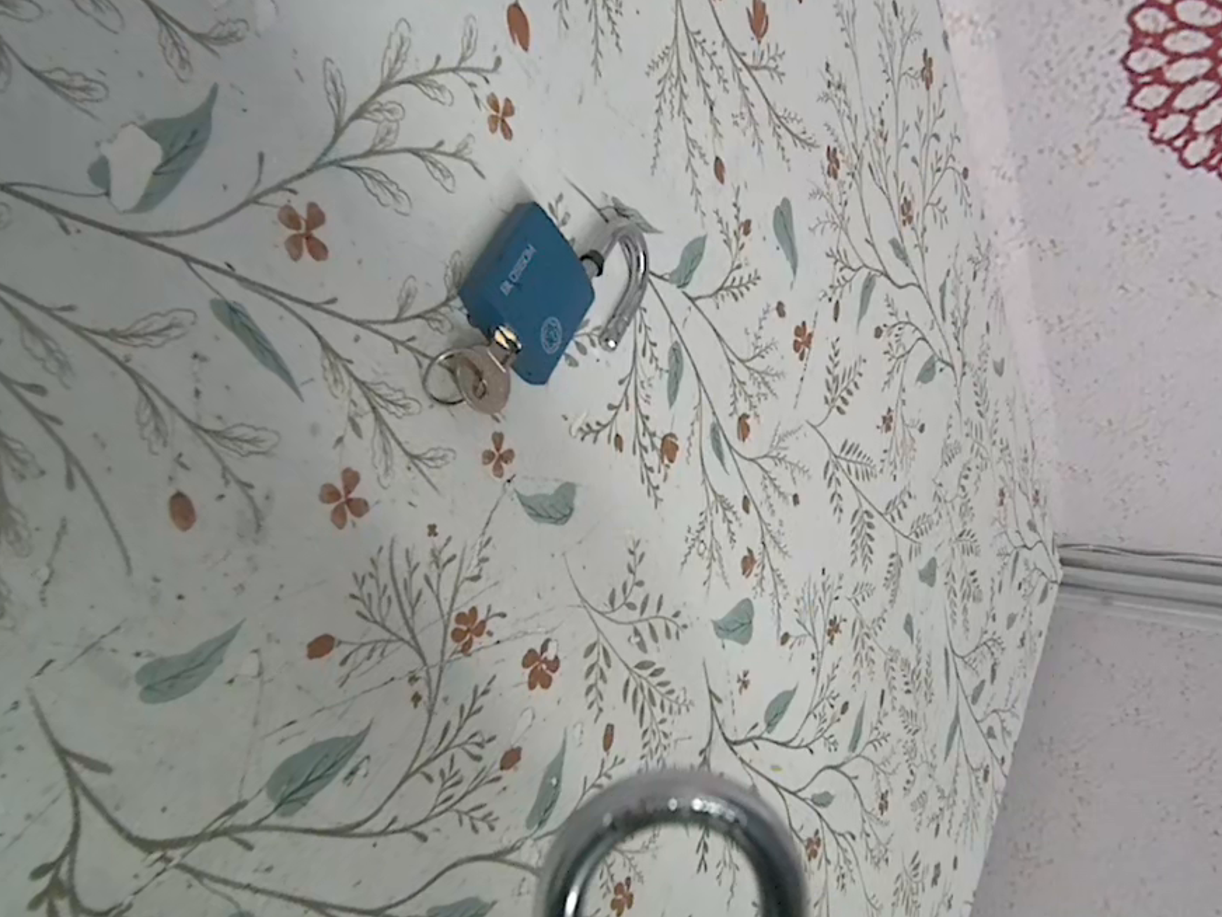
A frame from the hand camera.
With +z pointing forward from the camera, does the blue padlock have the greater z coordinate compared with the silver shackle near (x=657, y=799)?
yes
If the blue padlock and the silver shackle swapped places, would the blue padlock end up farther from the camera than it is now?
no
